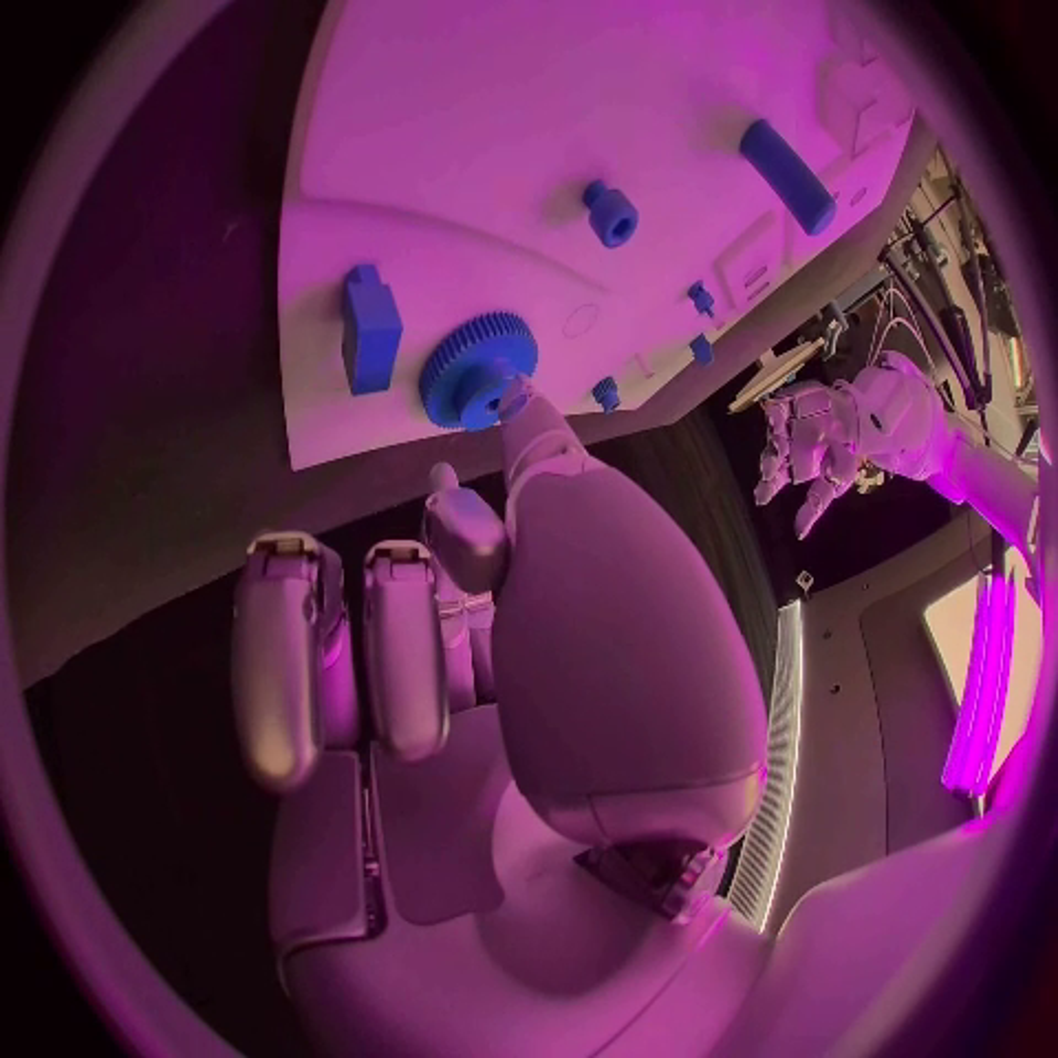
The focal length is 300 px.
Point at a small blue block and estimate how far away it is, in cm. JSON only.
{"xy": [369, 327], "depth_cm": 6.2}
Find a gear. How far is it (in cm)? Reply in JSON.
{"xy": [472, 371], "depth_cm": 12.4}
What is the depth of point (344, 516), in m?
0.223
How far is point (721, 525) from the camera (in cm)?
153.0
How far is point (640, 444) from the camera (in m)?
1.102
